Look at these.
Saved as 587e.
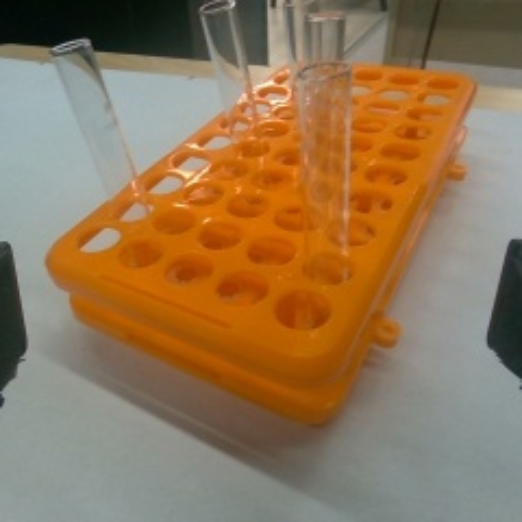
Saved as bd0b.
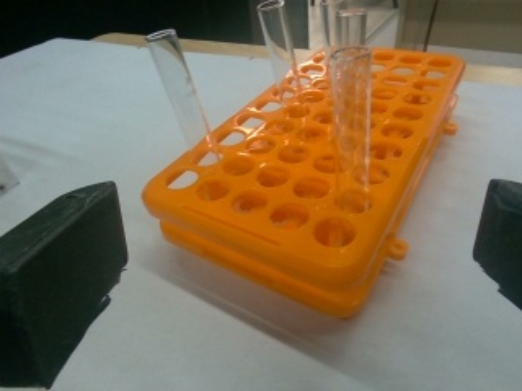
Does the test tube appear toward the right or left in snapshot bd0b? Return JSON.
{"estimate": "left"}

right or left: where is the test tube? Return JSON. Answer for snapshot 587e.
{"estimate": "left"}

